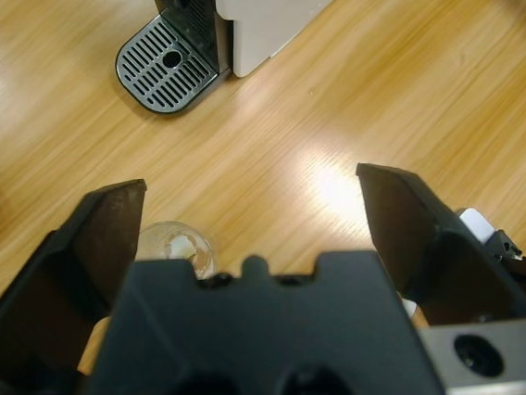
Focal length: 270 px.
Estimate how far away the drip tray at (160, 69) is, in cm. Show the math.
Physical span ≈ 8.3 cm
Edges: (131, 39), (192, 101)
Span in the image = √((192 - 131)² + (101 - 39)²) = 87 px
Distance = focal length · physical span / span in the image = 270 · 8.3 / 87 = 25.8 cm
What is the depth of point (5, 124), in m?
0.277
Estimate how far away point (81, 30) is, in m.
0.287
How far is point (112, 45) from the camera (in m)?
0.289
